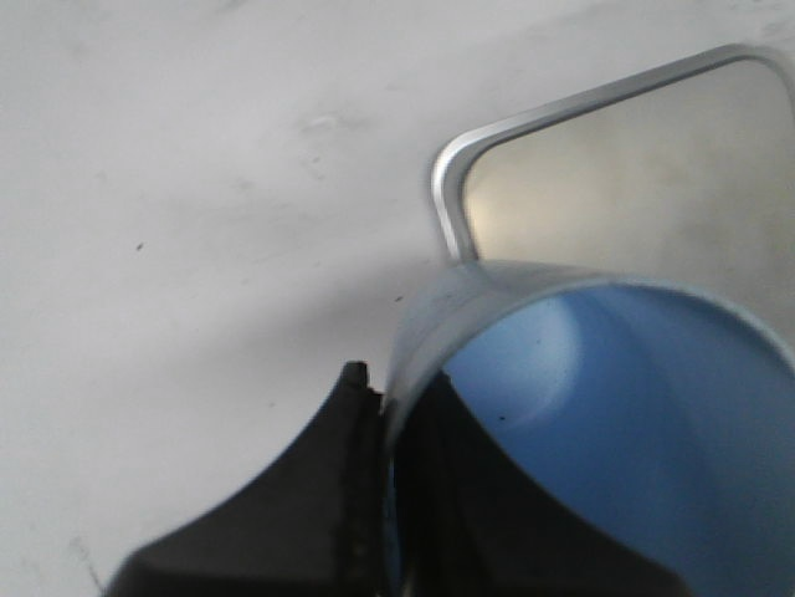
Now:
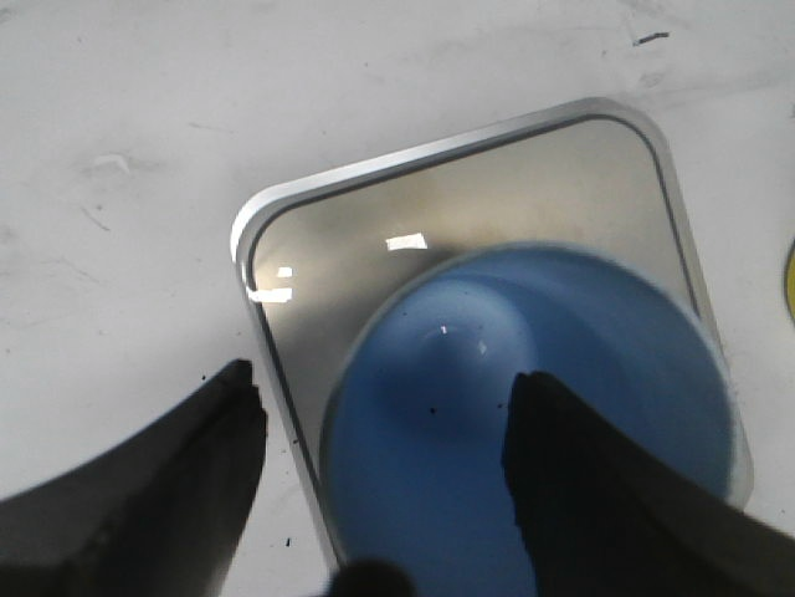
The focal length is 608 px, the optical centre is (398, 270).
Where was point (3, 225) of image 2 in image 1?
[240, 177]
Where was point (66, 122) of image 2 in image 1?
[287, 90]
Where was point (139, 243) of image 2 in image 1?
[347, 188]
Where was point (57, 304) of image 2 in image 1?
[285, 240]
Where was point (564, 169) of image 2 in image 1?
[720, 104]
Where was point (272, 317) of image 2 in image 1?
[480, 237]
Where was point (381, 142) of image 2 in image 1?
[543, 94]
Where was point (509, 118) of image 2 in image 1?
[652, 68]
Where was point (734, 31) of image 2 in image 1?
out of view
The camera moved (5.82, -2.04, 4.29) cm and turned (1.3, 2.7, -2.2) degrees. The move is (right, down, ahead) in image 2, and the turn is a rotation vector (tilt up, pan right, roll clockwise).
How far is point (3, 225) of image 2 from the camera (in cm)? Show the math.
Same point in image 1: (240, 177)
Lens distortion: small
Without the rotation = (240, 177) rotated by (-1.3, -2.7, 2.2) degrees = (213, 183)
Parallax in x = 213 - 3 = 210 px
Pixels from centre = 213 - 398 = -185 px
Depth = (focal length * move right - pixels from centre * move ahead) / parallax = (608 * 5.82 - (-185) * 4.29) / 210 = (3538.56 - (-793.65)) / 210 = 4332.21 / 210 = 20.6 cm
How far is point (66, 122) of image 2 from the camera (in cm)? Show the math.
Same point in image 1: (287, 90)
Lens distortion: small
Without the rotation = (287, 90) rotated by (-1.3, -2.7, 2.2) degrees = (265, 99)
Parallax in x = 265 - 66 = 199 px
Pixels from centre = 265 - 398 = -133 px
Depth = (focal length * move right - pixels from centre * move ahead) / parallax = (608 * 5.82 - (-133) * 4.29) / 199 = (3538.56 - (-570.57)) / 199 = 4109.13 / 199 = 20.6 cm
